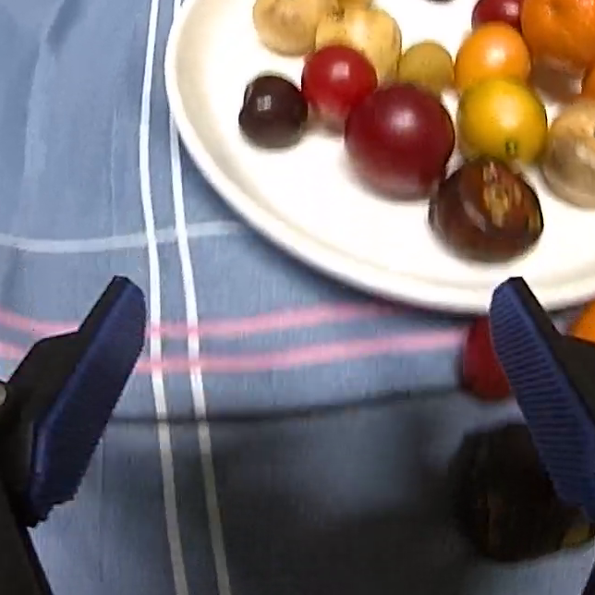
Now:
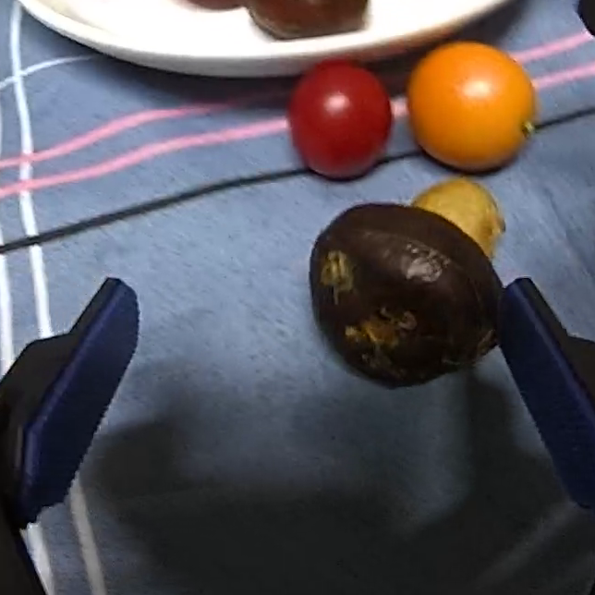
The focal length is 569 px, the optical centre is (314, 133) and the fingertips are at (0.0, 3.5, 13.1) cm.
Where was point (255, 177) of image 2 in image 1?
[425, 393]
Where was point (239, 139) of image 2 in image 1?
[411, 350]
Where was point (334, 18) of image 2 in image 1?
[513, 247]
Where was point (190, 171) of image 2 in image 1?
[367, 380]
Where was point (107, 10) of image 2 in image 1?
[279, 177]
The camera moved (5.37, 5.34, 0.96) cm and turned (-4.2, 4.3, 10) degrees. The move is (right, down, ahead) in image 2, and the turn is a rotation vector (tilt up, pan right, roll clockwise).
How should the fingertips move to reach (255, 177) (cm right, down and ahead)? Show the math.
In image 1: (425, 393)
Lens distortion: too large to triangulate
Depth ~ 17.0 cm
Right of the camera = (x - centre x) * depth / focal length = (255 - 314) * 17.0 / 569 = -1.8 cm
Down from the camera = (y - centre y) * depth / focal length = (177 - 133) * 17.0 / 569 = 1.3 cm
From the fingertips = (right, down, depth) - fingertips = (-1.8, 1.3, 17.0) - (0.0, 3.5, 13.1) = (-1.8, -2.2, 3.9) cm
Between the fingers? no
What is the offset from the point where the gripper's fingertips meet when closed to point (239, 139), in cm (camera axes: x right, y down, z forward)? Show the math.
In image 1: (411, 350)
Lens distortion: large, but it has little effect on this depth
Corrected for the turn = (411, 350) rotated by (4.2, -4.3, -10) degrees = (397, 286)
Parallax in x = 397 - 239 = 158 px
Pixels from centre = 397 - 314 = 83 px
Depth = (focal length * move right - pixels from centre * move ahead) / parallax = (569 * 5.37 - 83 * 0.96) / 158 = (3055.53 - 79.68) / 158 = 2975.85 / 158 = 18.8 cm
Right of the camera = (x - centre x) * depth / focal length = (239 - 314) * 18.8 / 569 = -2.5 cm
Down from the camera = (y - centre y) * depth / focal length = (139 - 133) * 18.8 / 569 = 0.2 cm
From the fingertips = (right, down, depth) - fingertips = (-2.5, 0.2, 18.8) - (0.0, 3.5, 13.1) = (-2.5, -3.3, 5.7) cm
Between the fingers? no
